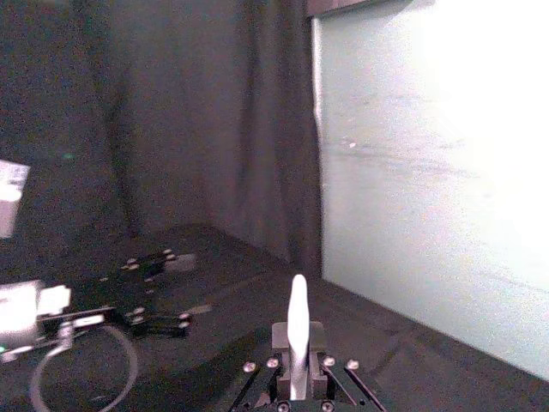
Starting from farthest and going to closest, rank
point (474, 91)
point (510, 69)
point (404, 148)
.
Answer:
1. point (404, 148)
2. point (474, 91)
3. point (510, 69)

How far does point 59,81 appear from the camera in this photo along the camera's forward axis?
2.061 feet

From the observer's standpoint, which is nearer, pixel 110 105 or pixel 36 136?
pixel 36 136

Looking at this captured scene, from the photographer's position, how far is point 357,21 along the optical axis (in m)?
0.739

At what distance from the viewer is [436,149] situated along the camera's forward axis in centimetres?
68.4

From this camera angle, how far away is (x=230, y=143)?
0.848m

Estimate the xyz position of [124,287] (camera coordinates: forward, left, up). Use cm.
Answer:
(33.9, 15.0, -8.2)

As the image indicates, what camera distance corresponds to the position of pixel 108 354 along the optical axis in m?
0.431

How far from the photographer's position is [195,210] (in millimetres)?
878

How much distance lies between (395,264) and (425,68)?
0.444 meters

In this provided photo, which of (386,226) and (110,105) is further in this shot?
(386,226)

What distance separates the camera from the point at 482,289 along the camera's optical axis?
68.1 cm

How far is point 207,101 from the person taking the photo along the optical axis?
0.793 meters

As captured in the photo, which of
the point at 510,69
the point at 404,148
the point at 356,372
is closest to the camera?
the point at 356,372

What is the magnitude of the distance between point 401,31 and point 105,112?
62.5 cm

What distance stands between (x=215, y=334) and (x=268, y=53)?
64.6 centimetres

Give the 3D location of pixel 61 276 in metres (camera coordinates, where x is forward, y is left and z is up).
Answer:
(0.652, 0.414, -0.137)

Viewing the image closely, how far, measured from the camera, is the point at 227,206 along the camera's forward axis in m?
0.901

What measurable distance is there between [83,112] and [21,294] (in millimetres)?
481

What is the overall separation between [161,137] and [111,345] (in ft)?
1.559

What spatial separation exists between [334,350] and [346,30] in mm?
682

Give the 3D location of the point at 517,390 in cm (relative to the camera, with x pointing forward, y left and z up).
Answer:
(34.5, -25.1, -18.9)

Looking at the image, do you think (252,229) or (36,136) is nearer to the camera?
(36,136)
